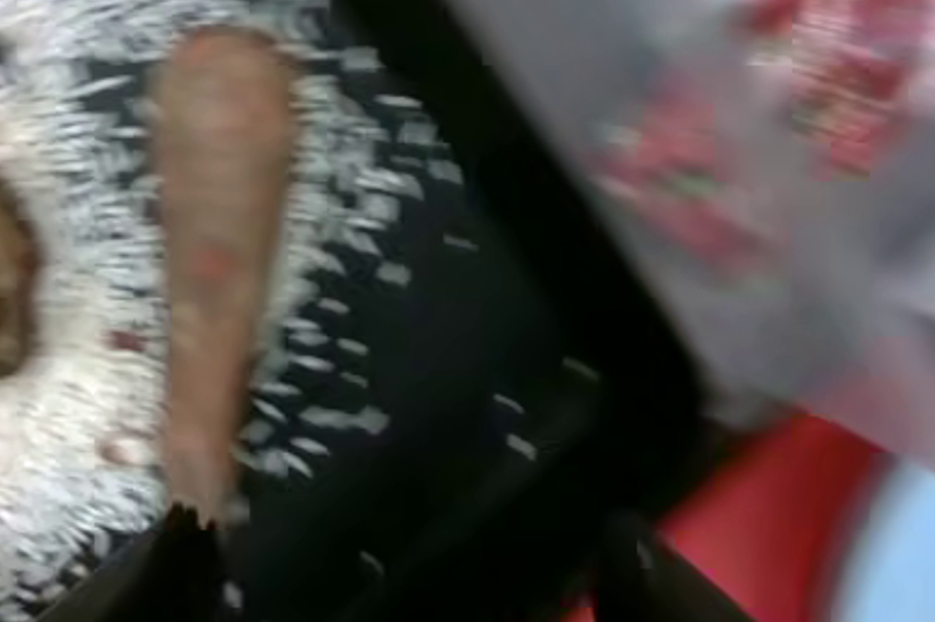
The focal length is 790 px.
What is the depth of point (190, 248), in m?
0.170
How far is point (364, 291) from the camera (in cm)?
20.7
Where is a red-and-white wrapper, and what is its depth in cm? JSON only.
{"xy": [841, 30], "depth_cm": 20.3}
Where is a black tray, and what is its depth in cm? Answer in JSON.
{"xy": [454, 390], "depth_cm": 21.7}
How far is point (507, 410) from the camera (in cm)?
22.2
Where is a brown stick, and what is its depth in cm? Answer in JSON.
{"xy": [224, 248], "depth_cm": 17.0}
